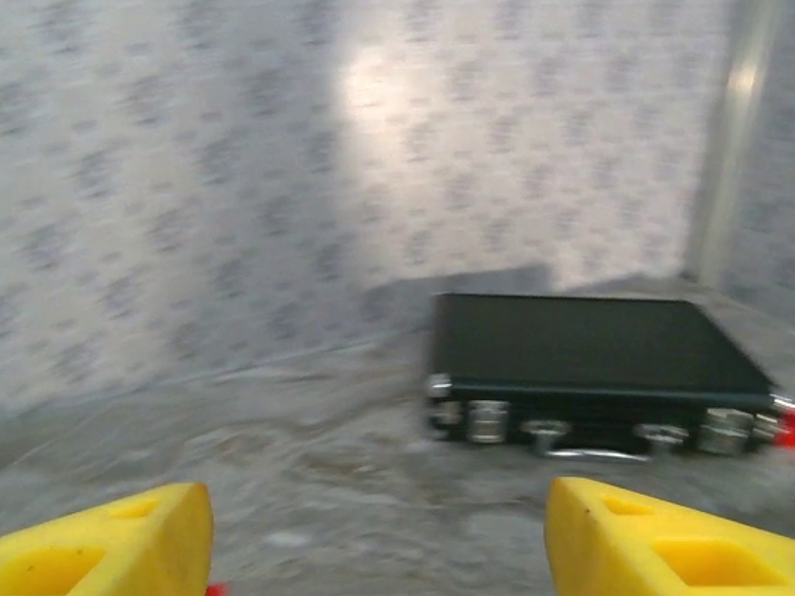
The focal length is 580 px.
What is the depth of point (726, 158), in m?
0.83
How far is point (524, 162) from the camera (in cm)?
73.6
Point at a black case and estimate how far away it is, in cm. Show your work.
Pixel: (569, 375)
Opposite edges: (427, 373), (772, 382)
Size in the image = √((772 − 427)² + (382 − 373)²) = 345 px
Actual size ≈ 29.0 cm
Distance from the camera = focal length × actual size / size in the image = 580 × 29.0 / 345 = 48.8 cm
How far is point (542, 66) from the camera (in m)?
0.70
